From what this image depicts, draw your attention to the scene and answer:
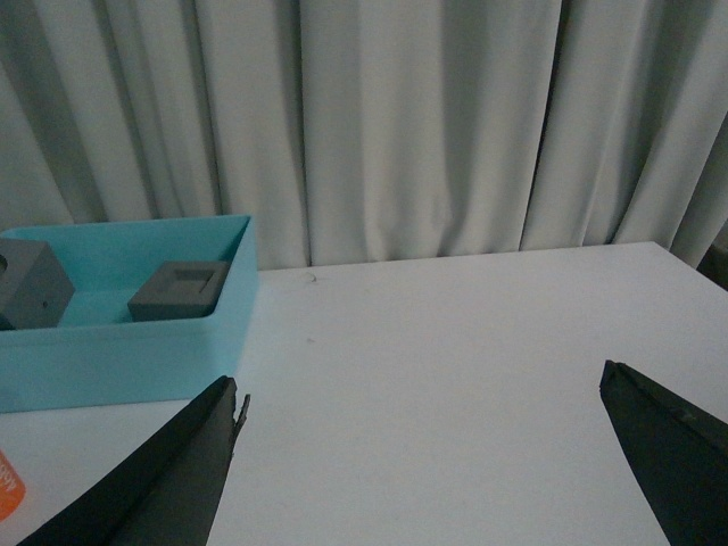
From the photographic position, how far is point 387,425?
1.411 ft

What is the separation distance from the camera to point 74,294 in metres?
0.64

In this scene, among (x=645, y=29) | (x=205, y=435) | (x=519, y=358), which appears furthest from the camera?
(x=645, y=29)

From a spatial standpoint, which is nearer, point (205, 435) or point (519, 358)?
point (205, 435)

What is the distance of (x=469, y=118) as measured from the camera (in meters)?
0.58

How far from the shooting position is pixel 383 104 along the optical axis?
0.56m

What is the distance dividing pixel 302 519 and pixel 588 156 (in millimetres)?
573

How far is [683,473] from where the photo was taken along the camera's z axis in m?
0.08

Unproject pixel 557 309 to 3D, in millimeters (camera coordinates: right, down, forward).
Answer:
(250, 41, 584)

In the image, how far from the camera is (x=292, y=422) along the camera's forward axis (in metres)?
0.44

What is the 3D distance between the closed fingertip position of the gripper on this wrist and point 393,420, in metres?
0.35

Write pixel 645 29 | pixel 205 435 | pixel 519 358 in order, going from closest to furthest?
pixel 205 435
pixel 519 358
pixel 645 29

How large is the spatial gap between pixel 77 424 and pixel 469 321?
0.44 metres

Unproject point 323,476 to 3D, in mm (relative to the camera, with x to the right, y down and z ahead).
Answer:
(-35, 168, 385)

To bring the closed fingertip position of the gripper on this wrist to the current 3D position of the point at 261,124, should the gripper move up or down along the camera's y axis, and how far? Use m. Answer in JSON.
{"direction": "up", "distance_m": 0.215}

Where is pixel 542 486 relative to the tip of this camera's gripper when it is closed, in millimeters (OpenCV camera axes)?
(139, 149, 271)

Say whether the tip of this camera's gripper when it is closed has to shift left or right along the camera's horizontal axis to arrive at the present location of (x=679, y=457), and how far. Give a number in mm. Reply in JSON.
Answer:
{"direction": "right", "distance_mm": 47}

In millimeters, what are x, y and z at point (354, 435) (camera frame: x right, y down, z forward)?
(-9, 146, 422)

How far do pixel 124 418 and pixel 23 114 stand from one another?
0.38m

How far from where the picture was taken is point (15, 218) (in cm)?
59.6

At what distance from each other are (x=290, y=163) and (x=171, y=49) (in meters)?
0.18

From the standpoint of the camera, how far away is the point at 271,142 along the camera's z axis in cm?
57.9

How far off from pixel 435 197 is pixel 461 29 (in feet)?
0.71

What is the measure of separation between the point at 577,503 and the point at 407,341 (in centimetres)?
23.9

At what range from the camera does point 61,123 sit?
547 mm

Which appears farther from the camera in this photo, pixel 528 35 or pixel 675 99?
pixel 675 99

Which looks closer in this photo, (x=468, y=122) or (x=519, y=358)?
(x=519, y=358)
